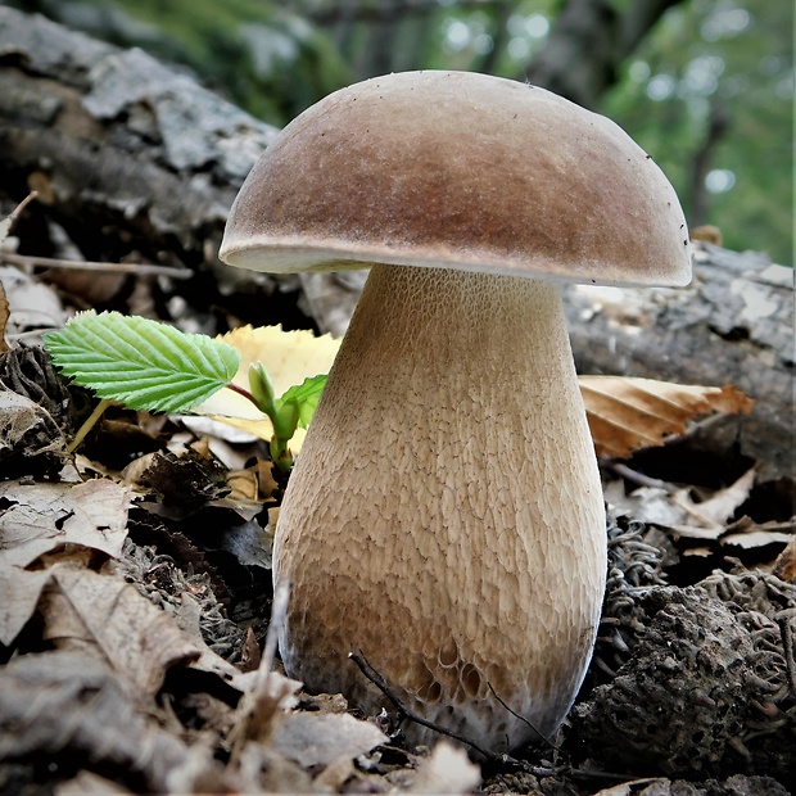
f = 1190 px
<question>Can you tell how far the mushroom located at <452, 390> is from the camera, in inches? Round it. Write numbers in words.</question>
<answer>ten inches</answer>
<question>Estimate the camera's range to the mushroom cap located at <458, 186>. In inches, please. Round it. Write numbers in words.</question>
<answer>nine inches</answer>
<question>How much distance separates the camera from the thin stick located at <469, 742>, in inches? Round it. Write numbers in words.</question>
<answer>nine inches</answer>
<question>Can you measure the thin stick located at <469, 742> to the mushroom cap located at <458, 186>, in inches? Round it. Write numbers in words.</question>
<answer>four inches</answer>
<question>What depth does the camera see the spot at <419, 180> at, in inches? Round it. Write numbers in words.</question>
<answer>nine inches</answer>
